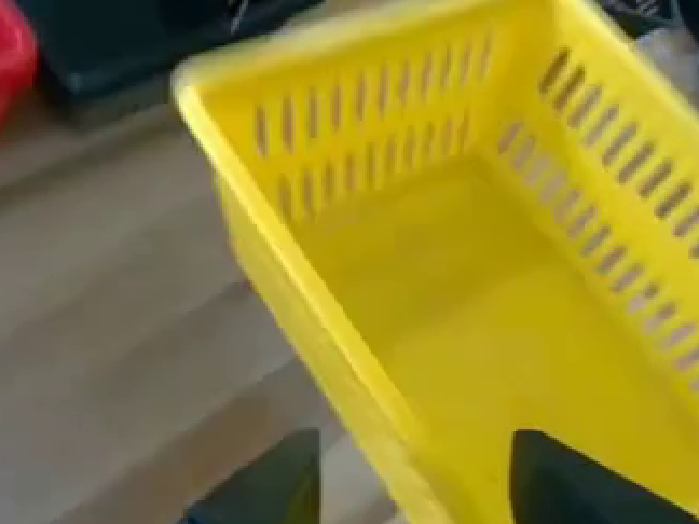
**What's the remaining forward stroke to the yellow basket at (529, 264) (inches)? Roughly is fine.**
6

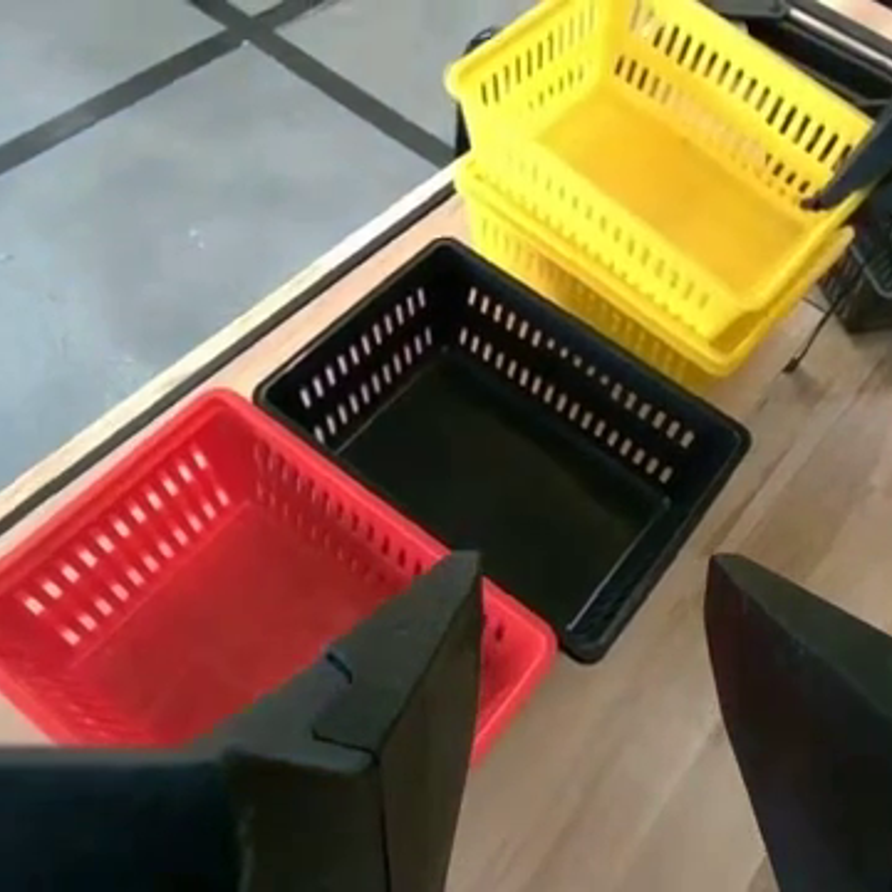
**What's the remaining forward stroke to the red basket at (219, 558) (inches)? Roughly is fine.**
8

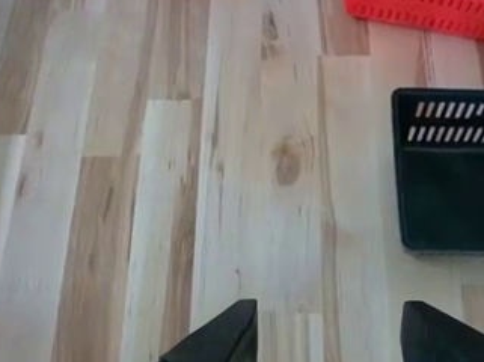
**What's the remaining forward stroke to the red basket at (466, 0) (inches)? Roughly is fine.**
12

